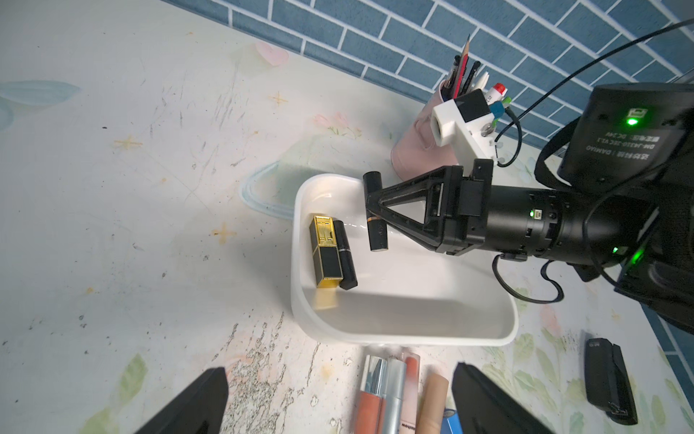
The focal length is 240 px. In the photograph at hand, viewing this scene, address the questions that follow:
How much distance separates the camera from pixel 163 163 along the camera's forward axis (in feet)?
0.870

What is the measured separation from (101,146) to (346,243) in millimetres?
268

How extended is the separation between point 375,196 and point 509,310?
0.183m

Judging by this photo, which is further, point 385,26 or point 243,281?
point 385,26

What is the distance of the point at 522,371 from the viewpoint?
0.333 metres

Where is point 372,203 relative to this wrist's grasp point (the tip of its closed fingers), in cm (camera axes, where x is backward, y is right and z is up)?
(-13.6, 3.1, 7.5)

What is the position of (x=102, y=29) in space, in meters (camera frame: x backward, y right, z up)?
(-0.303, -0.294, 0.237)

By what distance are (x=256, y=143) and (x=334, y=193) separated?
0.447 feet

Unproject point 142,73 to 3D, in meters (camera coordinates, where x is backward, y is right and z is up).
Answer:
(-0.299, -0.242, 0.184)

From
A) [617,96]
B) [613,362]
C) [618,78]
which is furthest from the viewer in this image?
[618,78]

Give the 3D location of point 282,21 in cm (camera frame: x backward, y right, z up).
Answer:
(-41.2, -9.7, 33.4)

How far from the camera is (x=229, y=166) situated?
0.292m

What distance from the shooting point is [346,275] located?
0.243m

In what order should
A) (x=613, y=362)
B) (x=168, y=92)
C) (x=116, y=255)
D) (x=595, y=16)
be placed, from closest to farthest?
(x=116, y=255), (x=168, y=92), (x=613, y=362), (x=595, y=16)

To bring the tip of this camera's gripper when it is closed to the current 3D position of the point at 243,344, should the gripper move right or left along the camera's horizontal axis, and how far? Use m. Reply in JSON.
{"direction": "left", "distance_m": 0.089}

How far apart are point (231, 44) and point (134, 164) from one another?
0.239m

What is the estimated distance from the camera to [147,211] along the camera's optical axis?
0.793ft

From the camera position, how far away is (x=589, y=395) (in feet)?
1.166

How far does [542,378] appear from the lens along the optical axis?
34.3cm

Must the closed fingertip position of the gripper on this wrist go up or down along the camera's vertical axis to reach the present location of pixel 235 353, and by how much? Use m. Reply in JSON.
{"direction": "down", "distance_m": 0.054}

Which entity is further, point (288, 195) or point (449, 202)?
point (288, 195)

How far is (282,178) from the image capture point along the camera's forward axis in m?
0.312

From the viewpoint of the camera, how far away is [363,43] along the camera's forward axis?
44.2 centimetres

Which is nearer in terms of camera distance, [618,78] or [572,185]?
[572,185]

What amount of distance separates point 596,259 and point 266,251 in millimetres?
283

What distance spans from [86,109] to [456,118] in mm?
382

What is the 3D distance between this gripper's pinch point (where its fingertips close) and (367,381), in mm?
176
